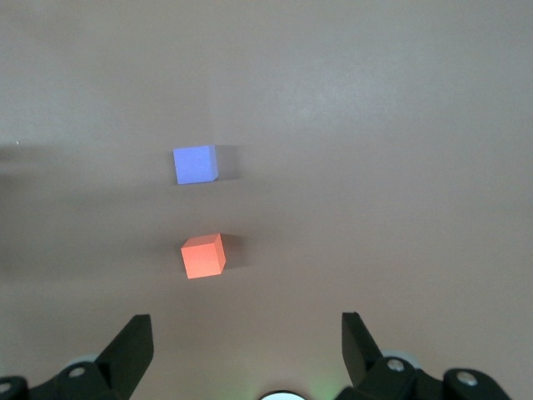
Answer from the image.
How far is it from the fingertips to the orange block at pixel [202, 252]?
about 0.424 m

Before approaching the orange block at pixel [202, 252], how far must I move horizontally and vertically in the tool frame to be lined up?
0.102 m left; 0.078 m down

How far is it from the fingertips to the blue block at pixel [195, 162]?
about 0.406 m

